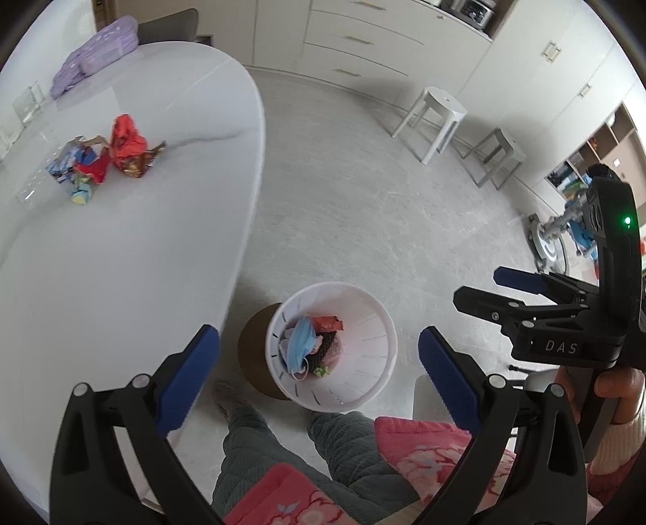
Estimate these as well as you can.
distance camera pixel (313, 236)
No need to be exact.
1.1 m
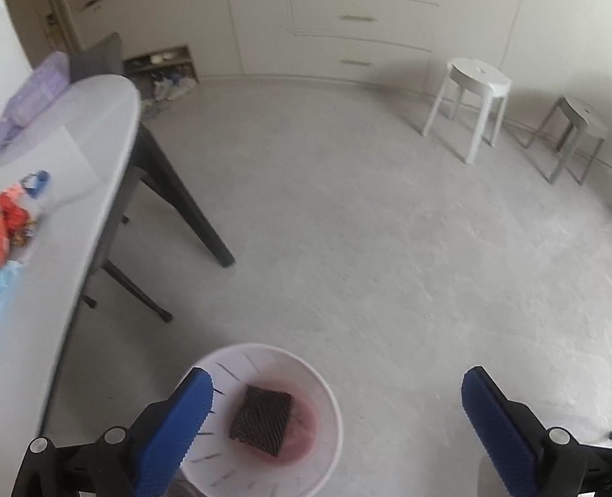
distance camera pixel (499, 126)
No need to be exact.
1.4 m
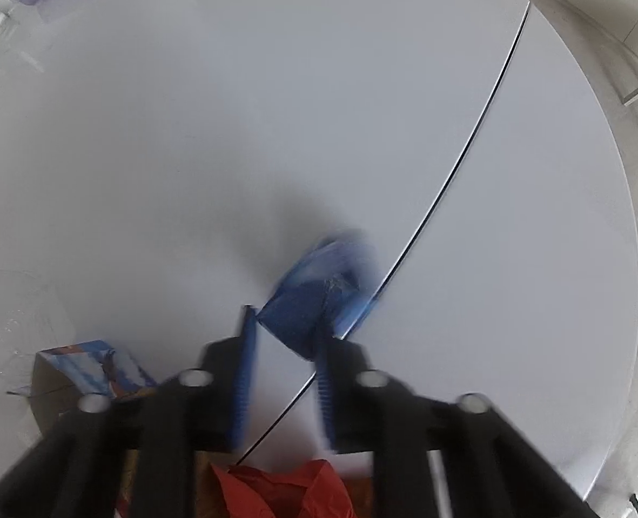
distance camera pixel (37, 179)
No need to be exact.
0.2 m
